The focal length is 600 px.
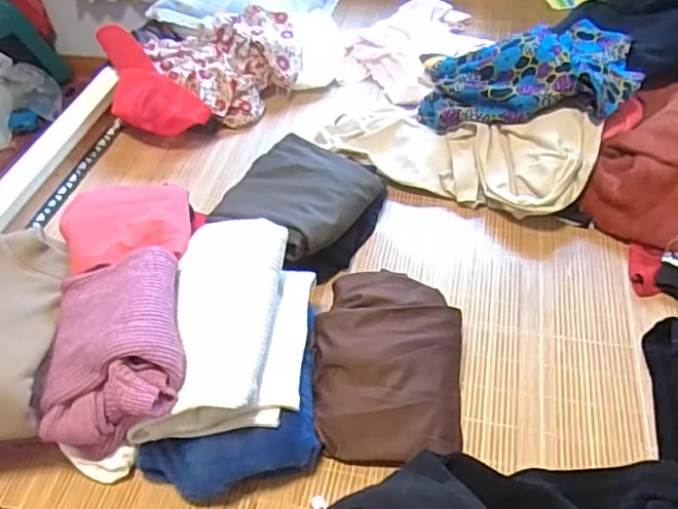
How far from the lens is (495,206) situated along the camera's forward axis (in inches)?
39.37

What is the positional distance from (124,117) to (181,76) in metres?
0.134

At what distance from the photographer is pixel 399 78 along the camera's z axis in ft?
4.073

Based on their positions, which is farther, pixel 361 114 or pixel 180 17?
pixel 180 17

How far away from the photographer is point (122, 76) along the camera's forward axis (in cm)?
116.3

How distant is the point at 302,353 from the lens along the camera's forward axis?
0.747 meters

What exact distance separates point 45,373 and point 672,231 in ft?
2.857

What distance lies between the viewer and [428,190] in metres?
1.033

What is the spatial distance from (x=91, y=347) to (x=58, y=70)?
177.2cm

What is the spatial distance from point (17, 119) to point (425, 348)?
1731mm

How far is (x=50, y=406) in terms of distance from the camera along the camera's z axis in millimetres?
688

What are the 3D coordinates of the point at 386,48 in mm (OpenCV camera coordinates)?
(103, -443, 1300)

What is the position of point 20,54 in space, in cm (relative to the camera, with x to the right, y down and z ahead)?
(-102.3, -64.1, 194.0)

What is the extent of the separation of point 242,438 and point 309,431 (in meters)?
0.078

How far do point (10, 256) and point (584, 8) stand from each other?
115.7cm

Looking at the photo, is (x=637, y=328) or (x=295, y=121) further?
(x=295, y=121)

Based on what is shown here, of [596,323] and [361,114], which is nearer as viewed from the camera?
[596,323]

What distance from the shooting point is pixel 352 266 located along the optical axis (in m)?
0.929

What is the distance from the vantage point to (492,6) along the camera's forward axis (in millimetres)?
1502

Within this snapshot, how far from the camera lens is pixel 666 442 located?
71.8 cm

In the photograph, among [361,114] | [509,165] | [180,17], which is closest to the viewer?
[509,165]

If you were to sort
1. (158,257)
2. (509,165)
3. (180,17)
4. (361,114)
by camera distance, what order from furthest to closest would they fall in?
(180,17) > (361,114) > (509,165) > (158,257)

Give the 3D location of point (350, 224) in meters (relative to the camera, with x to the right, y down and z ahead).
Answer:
(0.018, -0.047, 0.935)
